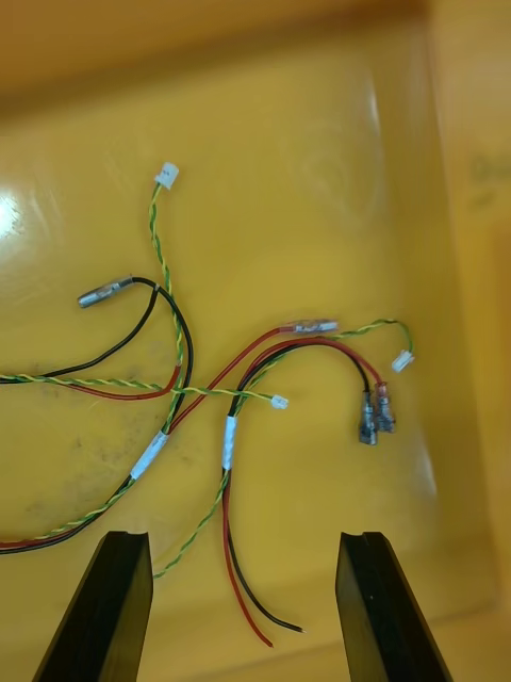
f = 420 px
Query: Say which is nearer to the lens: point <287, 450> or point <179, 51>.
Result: point <179, 51>
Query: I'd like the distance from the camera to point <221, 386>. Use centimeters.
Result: 17.2
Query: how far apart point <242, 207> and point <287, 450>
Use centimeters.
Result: 10.1
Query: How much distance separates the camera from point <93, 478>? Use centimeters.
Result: 17.7
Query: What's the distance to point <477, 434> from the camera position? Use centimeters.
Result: 18.4
